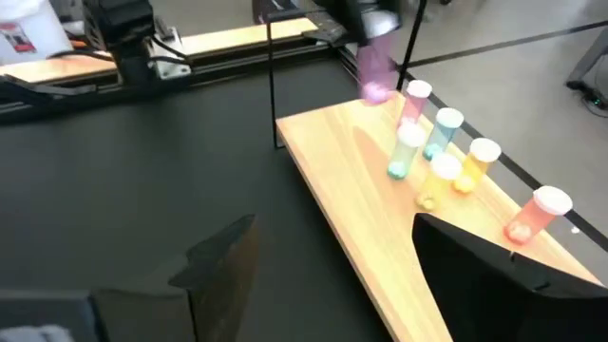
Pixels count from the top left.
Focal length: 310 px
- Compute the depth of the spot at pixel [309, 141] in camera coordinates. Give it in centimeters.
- 38.4 centimeters
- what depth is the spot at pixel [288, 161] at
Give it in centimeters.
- 42.2 centimeters
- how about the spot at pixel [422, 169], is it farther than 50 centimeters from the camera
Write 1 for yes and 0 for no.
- 0
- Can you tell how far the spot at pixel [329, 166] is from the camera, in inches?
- 14.1 inches
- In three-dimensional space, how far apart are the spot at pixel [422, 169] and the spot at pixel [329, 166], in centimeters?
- 11.0 centimeters
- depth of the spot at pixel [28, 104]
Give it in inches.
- 17.8 inches
